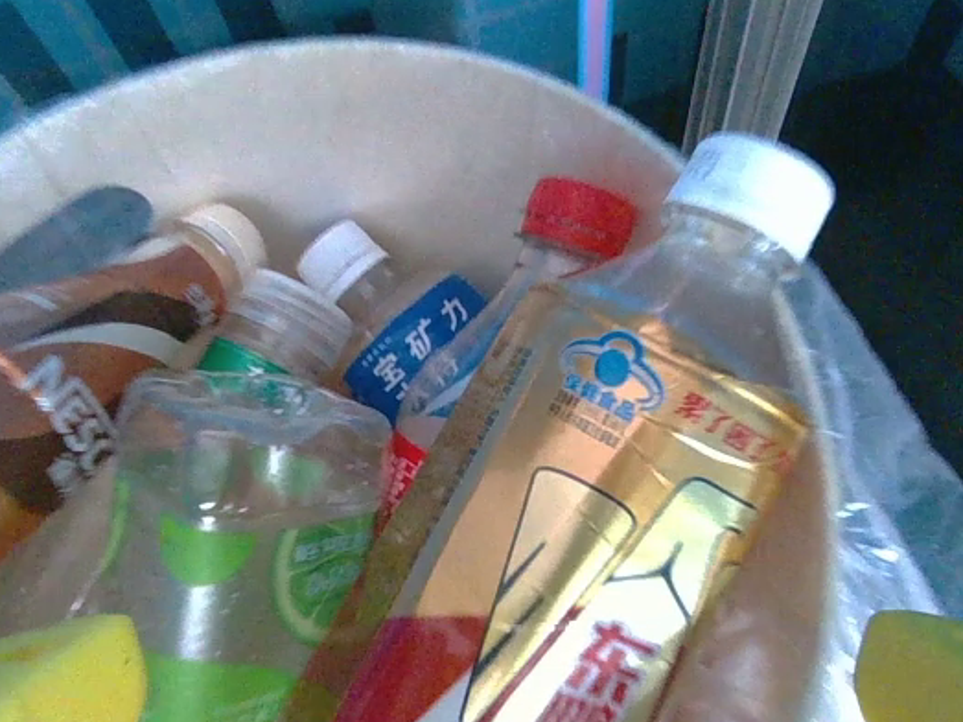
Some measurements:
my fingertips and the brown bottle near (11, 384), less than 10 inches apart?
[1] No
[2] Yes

2

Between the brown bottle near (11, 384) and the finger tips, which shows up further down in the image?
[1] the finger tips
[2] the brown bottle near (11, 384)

1

